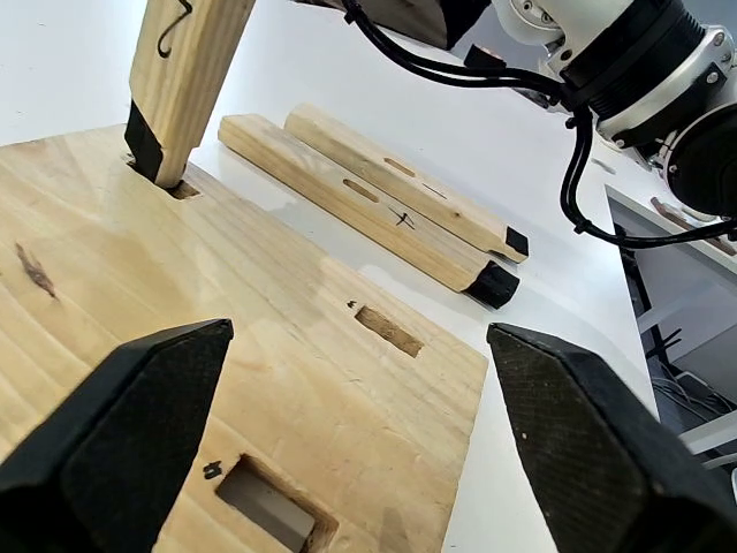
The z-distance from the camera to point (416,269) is 25.3 cm.
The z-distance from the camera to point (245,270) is 16.3 cm.
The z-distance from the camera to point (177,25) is 13.9 cm.
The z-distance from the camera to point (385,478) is 12.6 cm.
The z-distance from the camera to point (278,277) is 16.9 cm.
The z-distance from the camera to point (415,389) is 15.6 cm.
